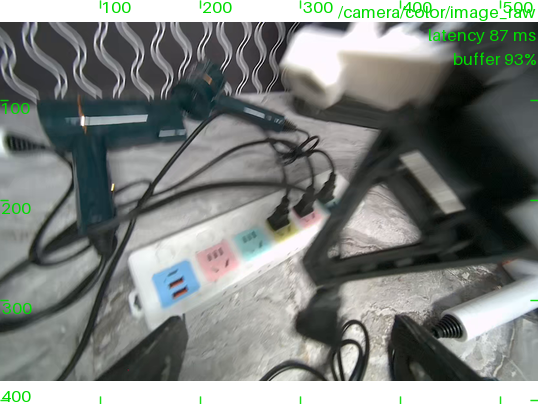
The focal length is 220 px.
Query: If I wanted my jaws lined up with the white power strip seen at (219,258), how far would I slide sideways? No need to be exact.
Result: left: 75 mm
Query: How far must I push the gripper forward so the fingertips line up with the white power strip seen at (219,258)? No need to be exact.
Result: ~121 mm
